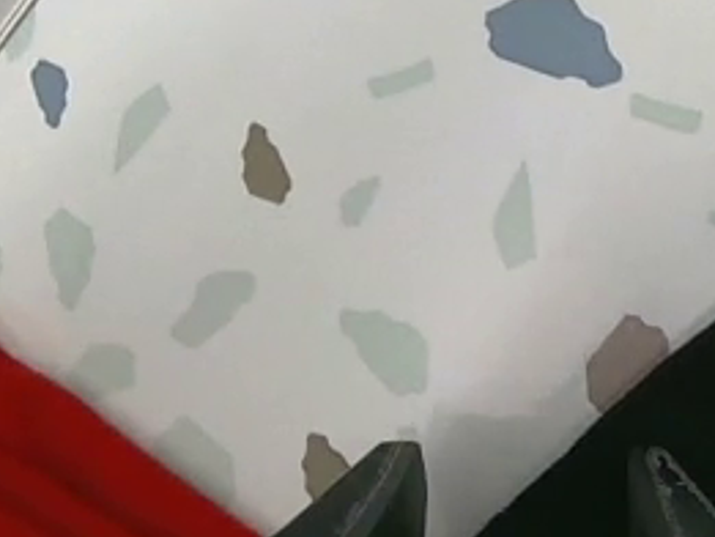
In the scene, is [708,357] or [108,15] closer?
[708,357]

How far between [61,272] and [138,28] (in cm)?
4.2

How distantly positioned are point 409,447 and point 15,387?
7.1 centimetres

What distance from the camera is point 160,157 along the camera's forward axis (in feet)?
0.594

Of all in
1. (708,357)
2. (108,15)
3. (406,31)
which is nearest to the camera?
(708,357)

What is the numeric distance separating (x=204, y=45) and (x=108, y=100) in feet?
0.062

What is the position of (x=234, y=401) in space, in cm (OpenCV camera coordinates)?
(-1.9, 2.1, 17.4)

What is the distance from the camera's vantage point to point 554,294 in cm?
15.4

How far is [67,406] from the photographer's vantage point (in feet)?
0.592

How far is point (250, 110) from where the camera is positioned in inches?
6.88

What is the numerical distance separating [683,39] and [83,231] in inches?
3.99

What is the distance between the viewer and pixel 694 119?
5.77 inches

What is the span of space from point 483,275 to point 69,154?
7.4 centimetres

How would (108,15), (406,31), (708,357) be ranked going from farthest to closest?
1. (108,15)
2. (406,31)
3. (708,357)

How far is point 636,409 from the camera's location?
148 mm

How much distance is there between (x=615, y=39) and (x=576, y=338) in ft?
0.143

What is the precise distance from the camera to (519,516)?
154 millimetres

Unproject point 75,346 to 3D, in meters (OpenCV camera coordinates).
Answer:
(-0.045, 0.013, 0.186)

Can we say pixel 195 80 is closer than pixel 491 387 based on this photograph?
No

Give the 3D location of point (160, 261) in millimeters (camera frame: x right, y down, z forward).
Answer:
(-30, -1, 180)

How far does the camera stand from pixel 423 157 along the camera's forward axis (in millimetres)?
163

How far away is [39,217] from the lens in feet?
0.623

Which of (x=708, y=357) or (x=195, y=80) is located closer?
(x=708, y=357)
